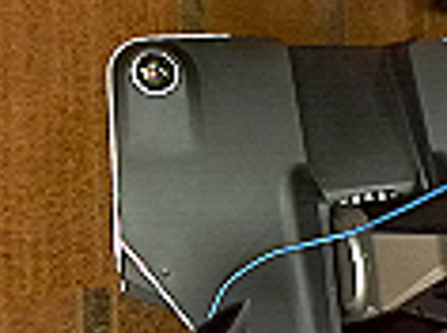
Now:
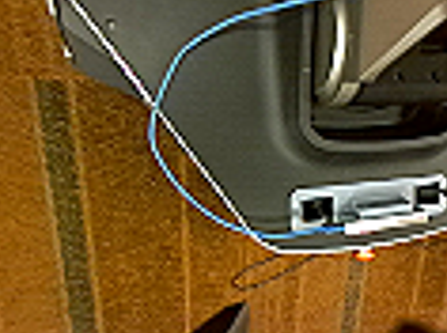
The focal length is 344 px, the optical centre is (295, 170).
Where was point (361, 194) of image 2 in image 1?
out of view
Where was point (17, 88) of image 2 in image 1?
[66, 300]
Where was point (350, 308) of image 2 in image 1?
out of view
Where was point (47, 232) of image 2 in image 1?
out of view
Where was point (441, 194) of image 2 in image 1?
out of view
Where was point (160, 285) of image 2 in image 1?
out of view
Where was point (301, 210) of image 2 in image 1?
out of view
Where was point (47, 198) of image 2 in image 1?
out of view
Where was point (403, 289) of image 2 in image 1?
out of view
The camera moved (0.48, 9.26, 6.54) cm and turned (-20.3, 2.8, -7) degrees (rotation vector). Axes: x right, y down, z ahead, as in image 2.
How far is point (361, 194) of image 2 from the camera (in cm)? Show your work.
Same point in image 1: out of view, so can't triangulate
Depth by eye ≈ 42.2 cm
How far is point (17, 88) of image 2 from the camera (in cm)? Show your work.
Same point in image 1: (66, 300)
Lens distortion: small
Without the rotation = (66, 300) rotated by (20.3, -2.8, 7) degrees = (47, 146)
Shift in y = 146 − 88 = 58 px
Pixels from centre = 146 − 170 = -24 px
Depth = (focal length × move down − pixels from centre × move ahead) / shift = (344 × 9.26 − (-24) × 6.54) / 58 = (3185.44 − (-156.96)) / 58 = 3342.4 / 58 = 57.6 cm
